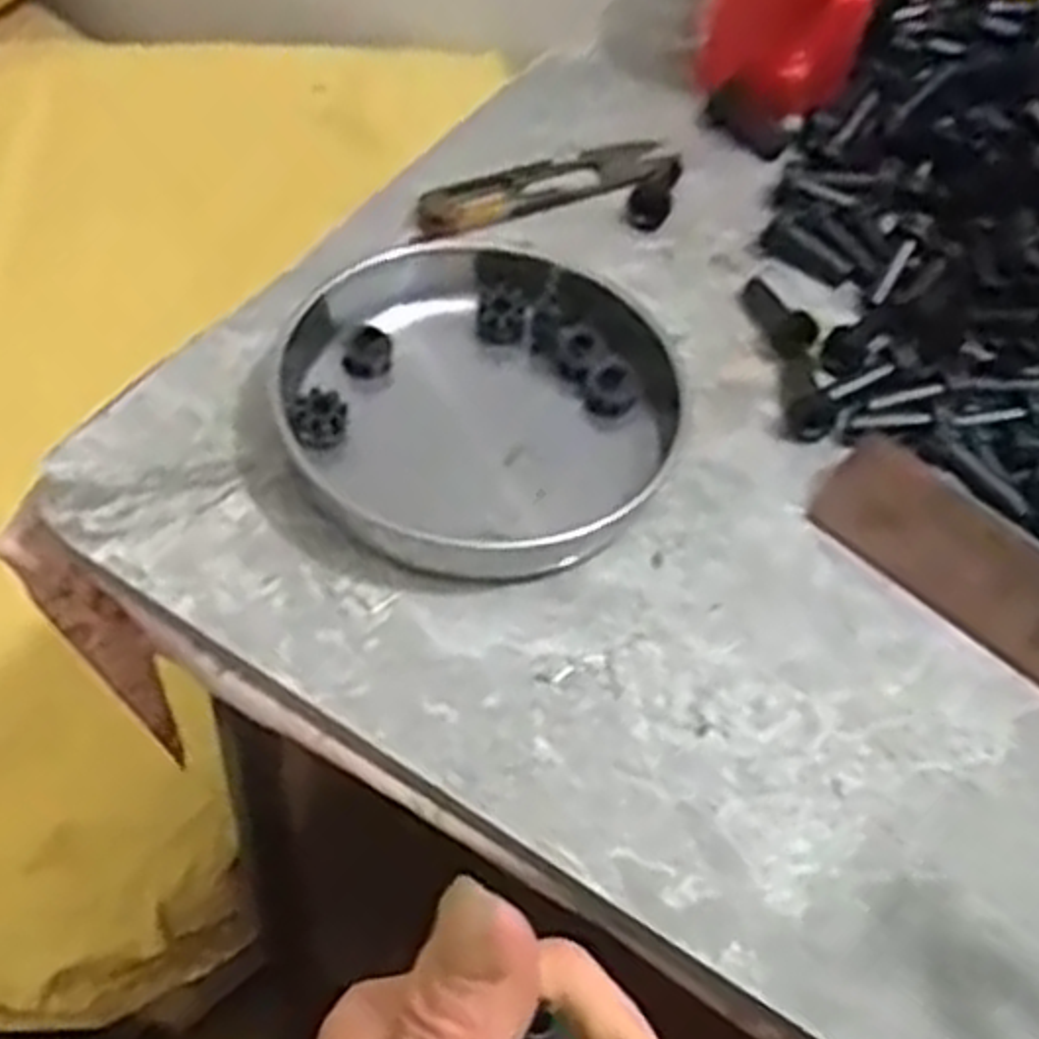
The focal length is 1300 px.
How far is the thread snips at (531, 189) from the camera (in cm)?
53.7
